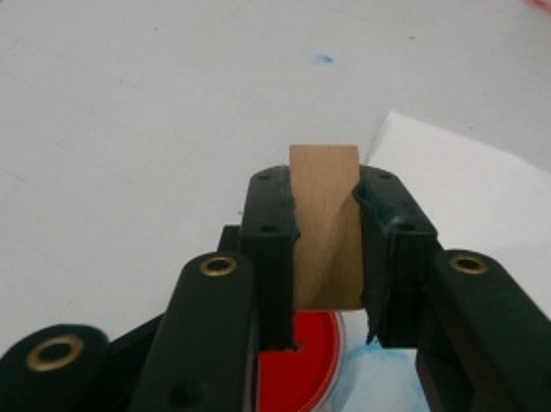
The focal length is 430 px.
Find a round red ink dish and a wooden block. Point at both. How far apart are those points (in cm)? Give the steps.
Round red ink dish: at (297, 371), depth ≈ 17.8 cm
Wooden block: at (323, 164), depth ≈ 10.4 cm
Offset in the image plane ≈ 7.6 cm
Depth offset = 17.8 - 10.4 = 7.4 cm
Straight-line distance = √(offset in the image plane² + depth offset²) = √(7.6² + 7.4²) = 10.6 cm
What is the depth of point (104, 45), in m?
0.305
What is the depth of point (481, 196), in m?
0.223
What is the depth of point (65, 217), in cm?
24.1
